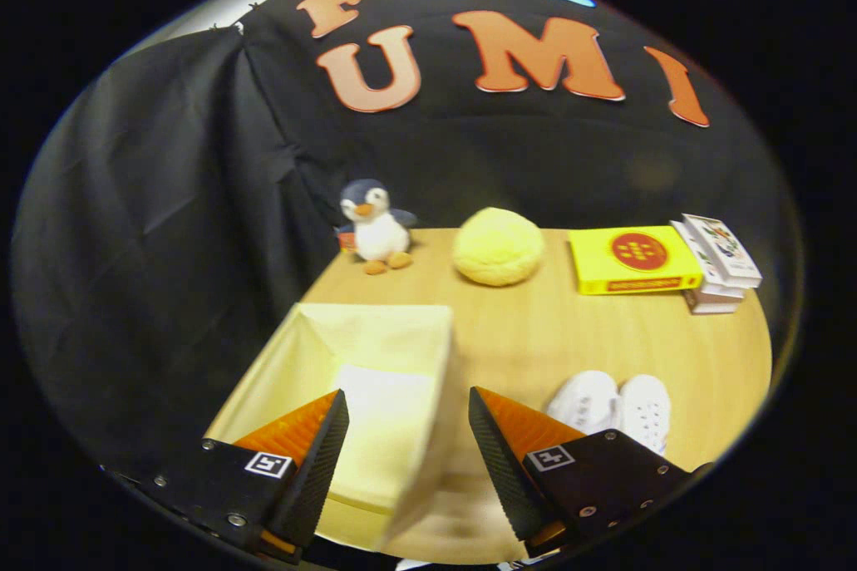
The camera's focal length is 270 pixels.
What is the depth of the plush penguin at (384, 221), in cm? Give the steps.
True size ≈ 12.8 cm
Edges: (353, 232), (409, 213)
Size in the image = √((409 - 353)² + (232 - 213)²) = 59 px
Distance from the camera = focal length · true size / size in the image = 270 · 12.8 / 59 = 58.6 cm
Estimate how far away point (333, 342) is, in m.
0.351
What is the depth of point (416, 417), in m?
0.320
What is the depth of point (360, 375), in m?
0.388
